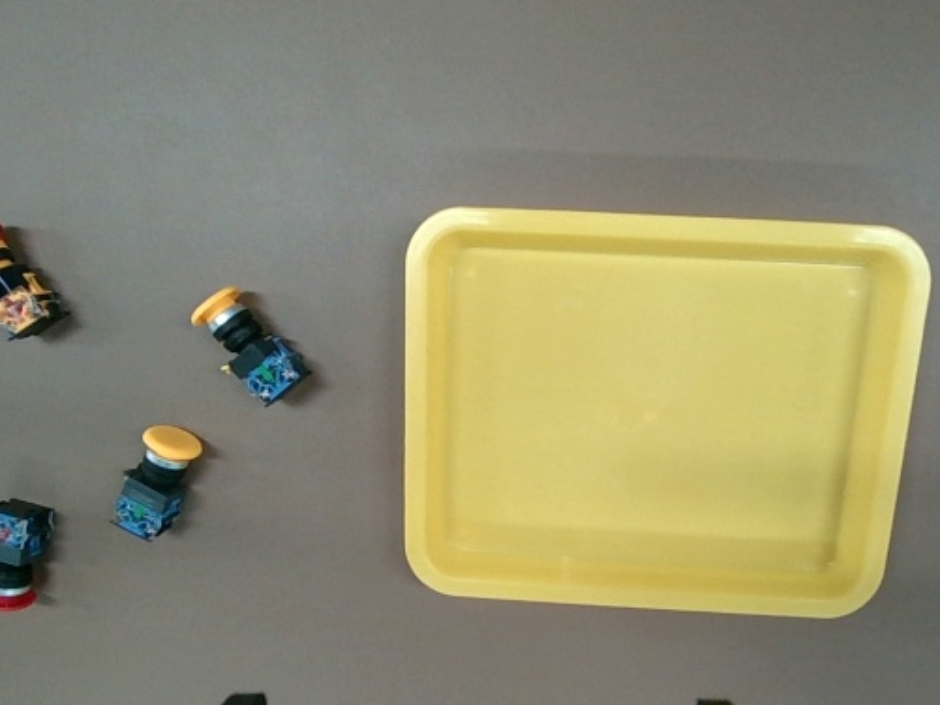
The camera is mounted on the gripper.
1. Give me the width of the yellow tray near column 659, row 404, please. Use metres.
About 0.330 metres.
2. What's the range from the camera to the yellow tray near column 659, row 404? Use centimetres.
Its depth is about 50.4 centimetres.
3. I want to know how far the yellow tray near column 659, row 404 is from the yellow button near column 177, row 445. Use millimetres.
Around 341 millimetres, point to point.
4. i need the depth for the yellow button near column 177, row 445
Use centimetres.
51.3 centimetres or so.
